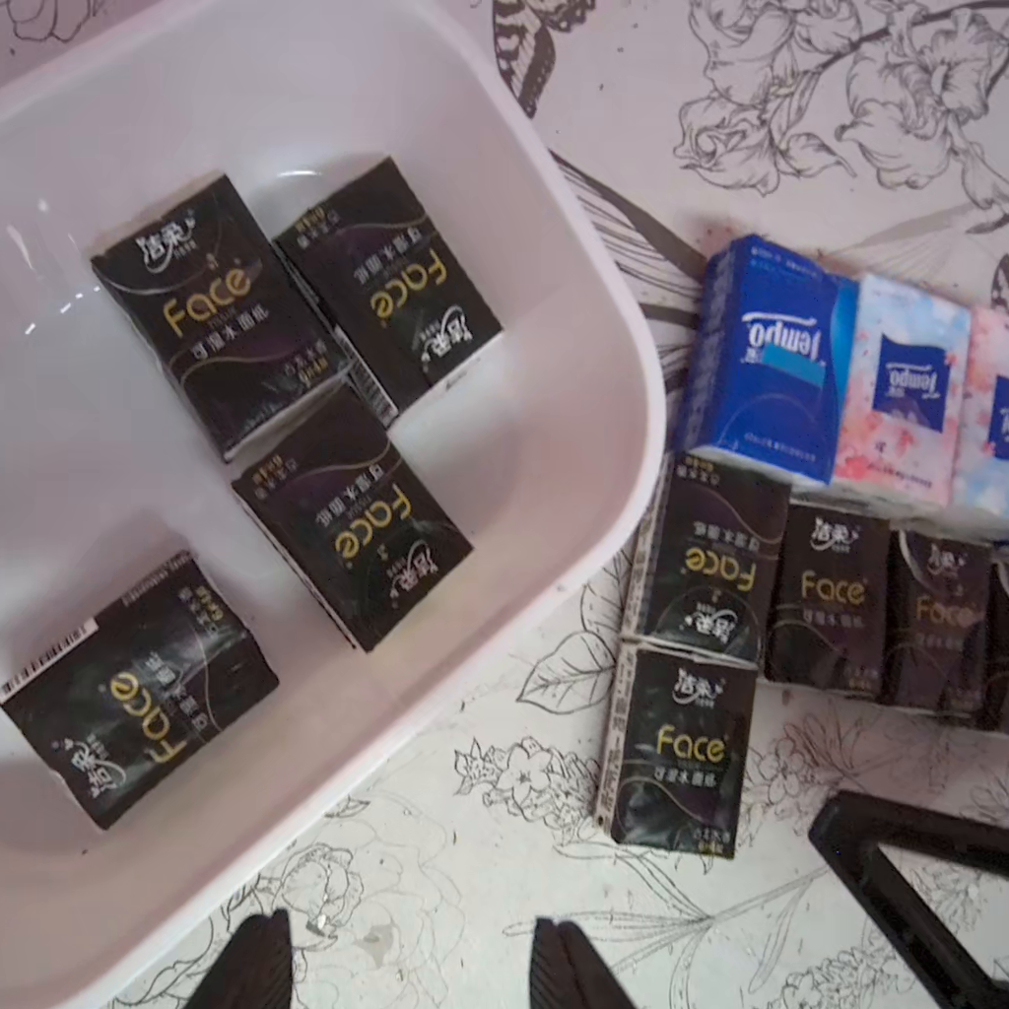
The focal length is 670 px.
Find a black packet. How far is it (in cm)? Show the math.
Position in the image: (161, 671)
Edges: (86, 620), (194, 754)
Size in the image = sqrt((194 - 86)^2 + (754 - 620)^2) = 172 px
True size ≈ 4.5 cm
Distance from the camera = focal length * true size / size in the image = 670 * 4.5 / 172 = 17.5 cm
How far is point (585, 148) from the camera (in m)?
0.245
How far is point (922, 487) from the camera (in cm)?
24.0
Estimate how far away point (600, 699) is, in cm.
24.3
